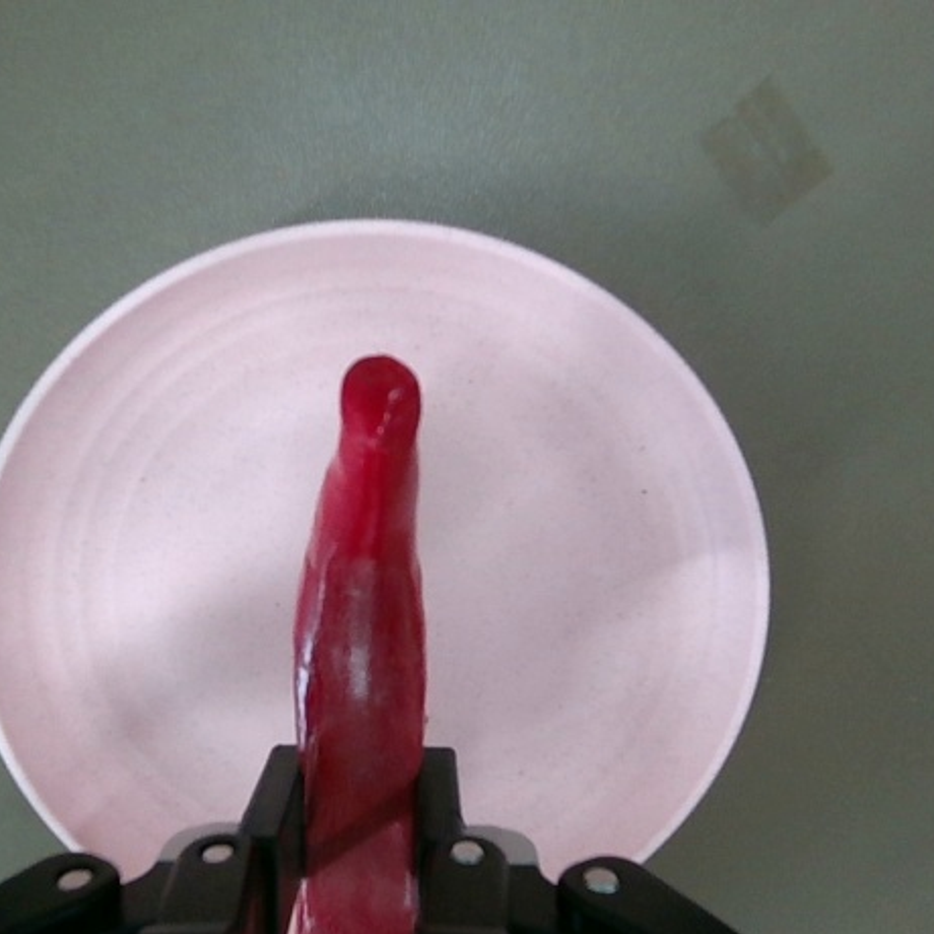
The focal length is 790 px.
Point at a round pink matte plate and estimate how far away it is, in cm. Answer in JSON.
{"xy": [591, 537], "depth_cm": 21.4}
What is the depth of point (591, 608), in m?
0.219
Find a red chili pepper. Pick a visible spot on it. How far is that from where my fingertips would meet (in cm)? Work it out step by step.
Where the fingertips would meet: pixel (361, 793), depth ≈ 16.4 cm
Red chili pepper: pixel (360, 648), depth ≈ 14.3 cm
Ahead = object depth − fingertip depth = 14.3 − 16.4 = -2.1 cm
Right of the fingertips ≈ 0.1 cm
Down from the fingertips ≈ -3.5 cm
Straight-line distance = √(ahead² + right² + down²) = √((-2.1)² + 0.1² + (-3.5)²) = 4.1 cm
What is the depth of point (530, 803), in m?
0.232
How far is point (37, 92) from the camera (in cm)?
18.6
